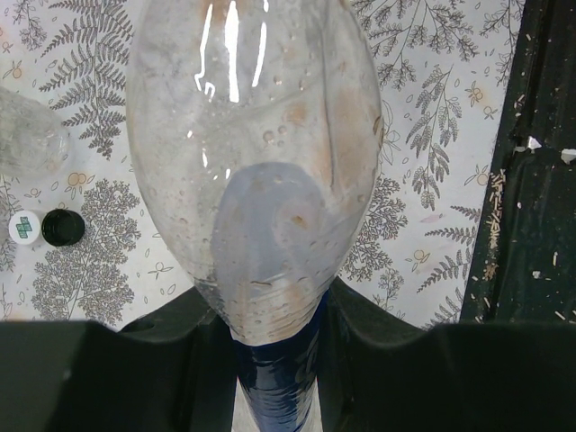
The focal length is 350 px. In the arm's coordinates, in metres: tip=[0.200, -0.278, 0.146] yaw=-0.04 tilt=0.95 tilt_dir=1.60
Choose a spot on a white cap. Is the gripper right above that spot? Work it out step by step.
White cap: pixel (24, 227)
Spot straight below the gripper: (277, 261)
Error right in the image ≈ -0.219 m
Error up in the image ≈ 0.021 m
Image right, in the arm's axes = (cos(yaw), sin(yaw)) = (cos(-0.04), sin(-0.04)) = (0.999, -0.040)
Image up, in the arm's axes = (-sin(yaw), cos(yaw)) = (0.040, 0.999)
Move = error right × image right + error up × image up = -0.219 × (0.999, -0.040) + 0.021 × (0.040, 0.999) = (-0.218, 0.030) m
Target = tip + move = (0.200, -0.278) + (-0.218, 0.030) = (-0.018, -0.248) m
Length of the move = √((-0.218)² + 0.030²) = 0.220 m
Lined up (within 0.02 m)? 0.220 ≥ 0.02, so no
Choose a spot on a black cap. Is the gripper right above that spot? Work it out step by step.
Black cap: pixel (63, 225)
Spot straight below the gripper: (277, 261)
Error right in the image ≈ -0.191 m
Error up in the image ≈ 0.022 m
Image right, in the arm's axes = (cos(yaw), sin(yaw)) = (cos(-0.04), sin(-0.04)) = (0.999, -0.040)
Image up, in the arm's axes = (-sin(yaw), cos(yaw)) = (0.040, 0.999)
Move = error right × image right + error up × image up = -0.191 × (0.999, -0.040) + 0.022 × (0.040, 0.999) = (-0.190, 0.030) m
Target = tip + move = (0.200, -0.278) + (-0.190, 0.030) = (0.010, -0.248) m
Length of the move = √((-0.190)² + 0.030²) = 0.192 m
Lined up (within 0.02 m)? 0.192 ≥ 0.02, so no
